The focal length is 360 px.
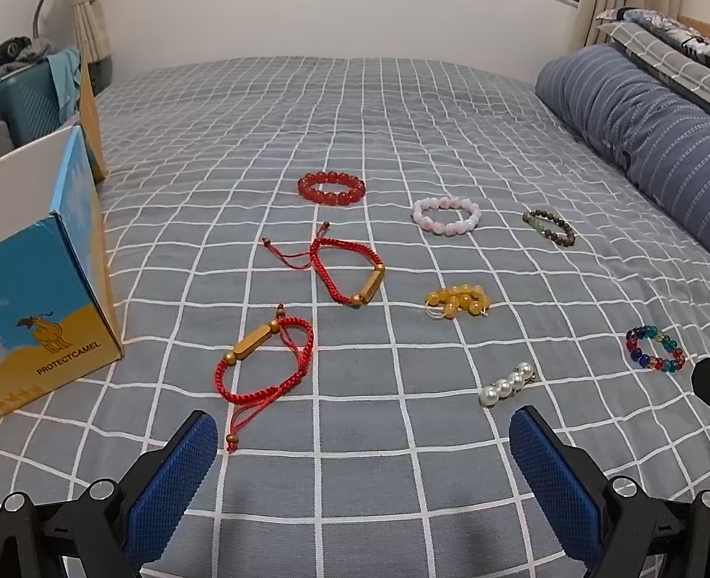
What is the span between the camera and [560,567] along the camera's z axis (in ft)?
0.38

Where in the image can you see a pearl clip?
[507, 385]

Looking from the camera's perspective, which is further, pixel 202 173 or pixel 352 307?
pixel 202 173

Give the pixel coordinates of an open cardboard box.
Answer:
(5,305)

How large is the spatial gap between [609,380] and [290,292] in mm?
248

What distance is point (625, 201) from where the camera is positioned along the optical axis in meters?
0.49

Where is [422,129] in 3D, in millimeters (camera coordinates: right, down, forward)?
(126, -304, 637)

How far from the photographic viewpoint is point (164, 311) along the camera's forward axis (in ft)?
0.79

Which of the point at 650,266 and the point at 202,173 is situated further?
the point at 202,173

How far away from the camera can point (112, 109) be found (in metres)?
0.80

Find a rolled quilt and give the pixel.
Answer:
[690, 158]

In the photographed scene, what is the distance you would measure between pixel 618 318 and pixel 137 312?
40.1 centimetres

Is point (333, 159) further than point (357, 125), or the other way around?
point (357, 125)

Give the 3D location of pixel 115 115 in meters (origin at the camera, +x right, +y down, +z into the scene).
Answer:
(-0.671, -0.501, 0.774)

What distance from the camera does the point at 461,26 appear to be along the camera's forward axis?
0.93 m

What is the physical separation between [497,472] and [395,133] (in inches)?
22.79

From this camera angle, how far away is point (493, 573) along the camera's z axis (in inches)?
4.68

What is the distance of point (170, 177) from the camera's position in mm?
430

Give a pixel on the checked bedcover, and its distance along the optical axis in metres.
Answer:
(365, 494), 0.153 metres

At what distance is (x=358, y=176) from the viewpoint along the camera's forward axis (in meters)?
0.44

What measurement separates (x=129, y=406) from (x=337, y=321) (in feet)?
0.49

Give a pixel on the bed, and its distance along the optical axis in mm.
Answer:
[365, 104], 739 mm
